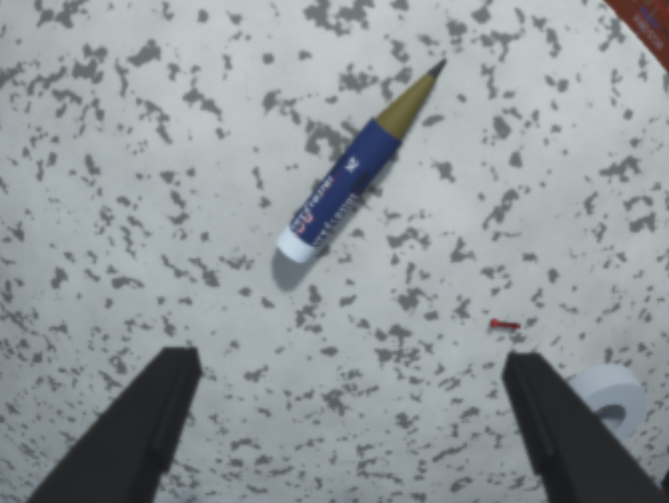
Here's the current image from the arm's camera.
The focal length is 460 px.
To center the marker on the gripper's axis, what sideways and vertical motion is required? [cm] Answer in a sentence. Move the gripper 0.1 cm to the right and 1.5 cm up.
What's the distance from my viewpoint to the point at (x=151, y=207)? [cm] Answer in a sentence. Its depth is about 20.1 cm.
Give the two-axis move, ignoring depth, that centers the gripper on the roll of tape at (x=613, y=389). [cm] Reply in plain English. 15.2 cm to the right and 10.6 cm down, then it's aligned.
Is the gripper to the left of the point at (x=151, y=207) in the image? No
